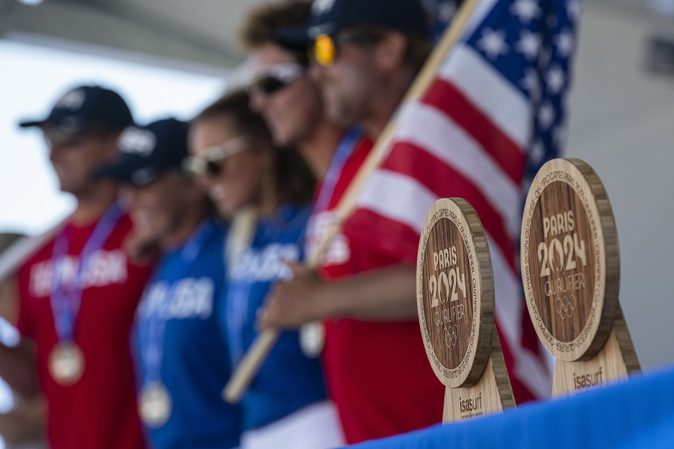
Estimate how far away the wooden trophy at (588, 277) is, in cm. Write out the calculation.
Endpoints: (553, 158), (592, 385)
True size ≈ 21.8 cm
Apparent size = sqrt((592 - 553)^2 + (385 - 158)^2) = 230 px
Focal length ≈ 3030 px
Depth = focal length * true size / apparent size = 3030 * 21.8 / 230 = 287.2 cm
